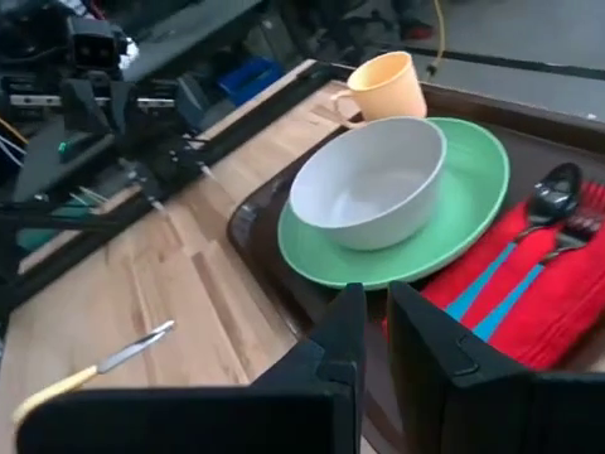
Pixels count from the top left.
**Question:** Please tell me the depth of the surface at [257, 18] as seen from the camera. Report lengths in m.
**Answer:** 1.089 m from the camera.

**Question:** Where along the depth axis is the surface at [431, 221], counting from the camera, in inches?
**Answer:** Estimated at 16.2 in.

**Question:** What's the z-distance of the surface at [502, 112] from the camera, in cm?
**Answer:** Roughly 47.1 cm.

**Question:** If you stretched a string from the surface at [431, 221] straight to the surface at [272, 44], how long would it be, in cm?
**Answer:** Straight line: 352.0 cm.

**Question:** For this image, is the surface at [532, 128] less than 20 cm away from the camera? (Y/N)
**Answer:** N

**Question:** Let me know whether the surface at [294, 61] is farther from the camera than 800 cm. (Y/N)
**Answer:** N

